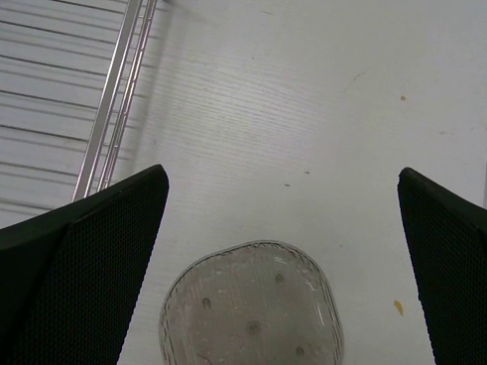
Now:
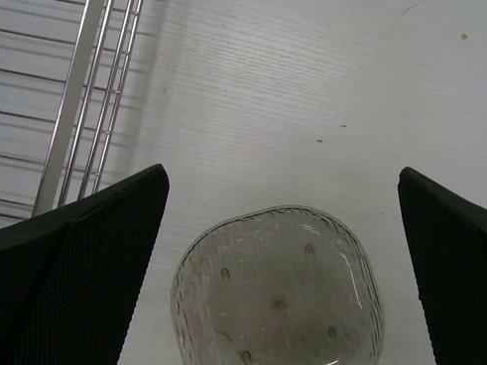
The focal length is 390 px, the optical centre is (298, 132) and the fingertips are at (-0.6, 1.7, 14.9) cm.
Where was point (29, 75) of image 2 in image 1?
[41, 133]
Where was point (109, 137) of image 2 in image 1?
[107, 184]
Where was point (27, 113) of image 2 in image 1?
[35, 165]
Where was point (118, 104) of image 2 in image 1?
[116, 156]
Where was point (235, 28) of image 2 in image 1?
[216, 91]
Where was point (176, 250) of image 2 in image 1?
[163, 284]
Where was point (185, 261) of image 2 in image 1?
[172, 292]
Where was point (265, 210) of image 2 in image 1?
[241, 245]
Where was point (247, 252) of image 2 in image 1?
[226, 283]
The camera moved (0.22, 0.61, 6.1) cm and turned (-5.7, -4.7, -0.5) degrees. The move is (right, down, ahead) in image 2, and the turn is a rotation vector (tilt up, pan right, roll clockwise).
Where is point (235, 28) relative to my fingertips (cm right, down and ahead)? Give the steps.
Same point in image 1: (216, 91)
Lens distortion: small
Corrected for the turn = (216, 91) rotated by (5.7, 4.7, 0.5) degrees = (248, 51)
Disparity in y = 51 - 28 = 23 px
Pixels from centre = 51 - 132 = -81 px
Depth = (focal length * move down - pixels from centre * move ahead) / disparity = (390 * 0.61 - (-81) * 6.1) / 23 = (237.9 - (-494.1)) / 23 = 732 / 23 = 31.8 cm
Right of the camera = (x - centre x) * depth / focal length = (235 - 298) * 31.8 / 390 = -5.1 cm
Down from the camera = (y - centre y) * depth / focal length = (28 - 132) * 31.8 / 390 = -8.5 cm
Offset = (right, down, depth) - fingertips = (-5.1, -8.5, 31.8) - (-0.6, 1.7, 14.9) = (-4.5, -10.2, 16.9) cm
Between the fingers? no
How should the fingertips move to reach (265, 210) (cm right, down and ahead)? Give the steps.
Same point in image 1: (241, 245)
Lens distortion: small
Corrected for the turn = (241, 245) rotated by (5.7, 4.7, 0.5) degrees = (274, 203)
Disparity in x = 274 - 265 = 9 px, too small to triangulate
Depth by eye ~ 28.1 cm
Right of the camera = (x - centre x) * depth / focal length = (265 - 298) * 28.1 / 390 = -2.4 cm
Down from the camera = (y - centre y) * depth / focal length = (210 - 132) * 28.1 / 390 = 5.6 cm
Offset = (right, down, depth) - fingertips = (-2.4, 5.6, 28.1) - (-0.6, 1.7, 14.9) = (-1.8, 3.9, 13.2) cm
Between the fingers? no
